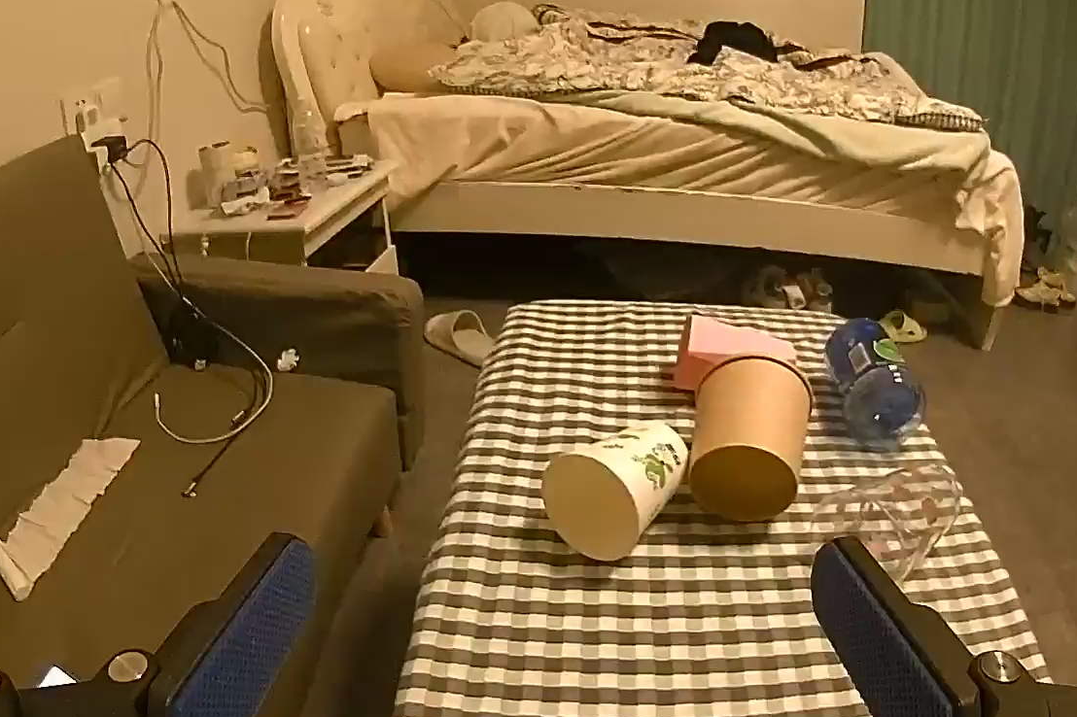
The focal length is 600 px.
<question>Suppose the brown paper cup at <755, 402> gets flicked horizontally so it crosses the whole picture before leaving. Does it go right or left?
1) right
2) left</question>
<answer>2)</answer>
<question>Does nudging the blue bottle at <885, 402> on its right side, as the camera sees it, move it farther or closer, relative to the white printed cup at <604, 491>?
1) closer
2) farther</question>
<answer>1)</answer>
<question>Seen from the reverse side of a transparent slide of this photo, which side of the blue bottle at <885, 402> is the white printed cup at <604, 491> on: left or right?
1) right
2) left</question>
<answer>1)</answer>
